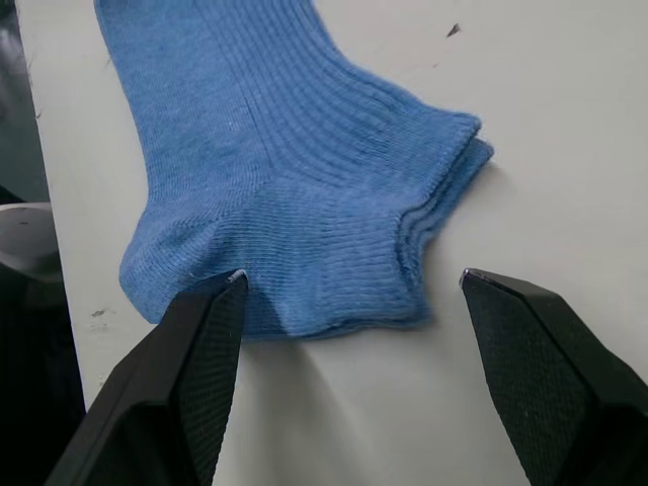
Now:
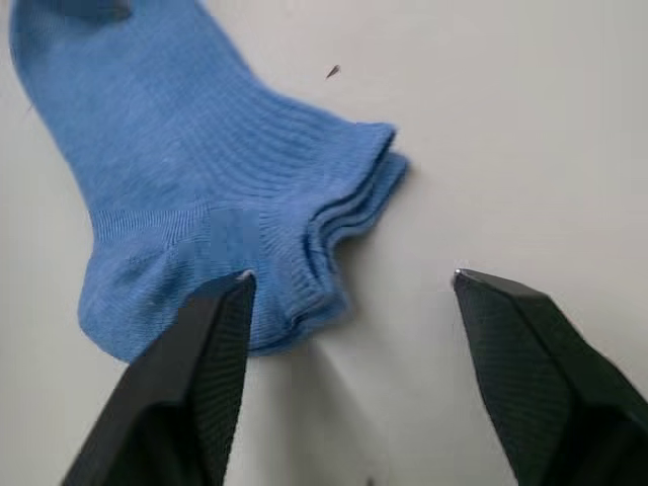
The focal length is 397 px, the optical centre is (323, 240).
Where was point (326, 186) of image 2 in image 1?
moved
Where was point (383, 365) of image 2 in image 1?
hidden
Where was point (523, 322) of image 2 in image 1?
on the gripper
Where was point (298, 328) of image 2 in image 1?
moved
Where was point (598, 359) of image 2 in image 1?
on the gripper
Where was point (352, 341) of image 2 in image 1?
hidden
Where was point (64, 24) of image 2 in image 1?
out of view
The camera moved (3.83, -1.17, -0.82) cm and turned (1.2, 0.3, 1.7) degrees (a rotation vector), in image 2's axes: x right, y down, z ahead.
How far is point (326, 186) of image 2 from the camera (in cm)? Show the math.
In image 1: it moved, so can't triangulate
Estimated depth ≈ 11.4 cm
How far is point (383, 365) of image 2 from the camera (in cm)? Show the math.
In image 1: hidden, so can't triangulate
Estimated depth ≈ 10.5 cm
